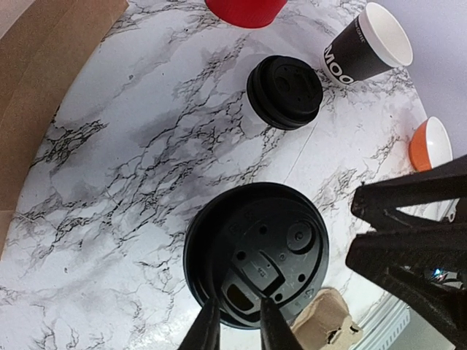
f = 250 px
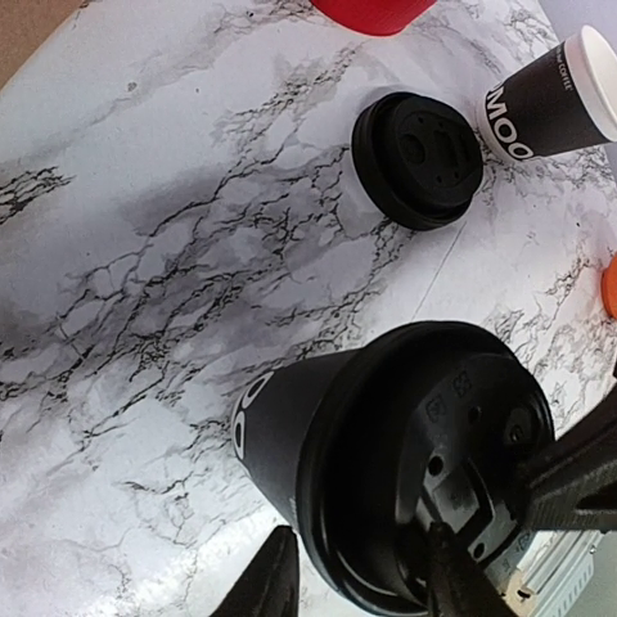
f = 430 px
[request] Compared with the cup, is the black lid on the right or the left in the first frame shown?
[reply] left
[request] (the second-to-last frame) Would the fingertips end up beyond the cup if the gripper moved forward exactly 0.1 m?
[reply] No
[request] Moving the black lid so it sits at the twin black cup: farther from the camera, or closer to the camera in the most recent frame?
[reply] closer
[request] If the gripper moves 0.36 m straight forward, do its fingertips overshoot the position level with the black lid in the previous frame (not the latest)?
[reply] Yes
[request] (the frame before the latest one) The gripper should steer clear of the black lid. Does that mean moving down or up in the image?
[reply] down
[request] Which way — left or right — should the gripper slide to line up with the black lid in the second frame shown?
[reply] right
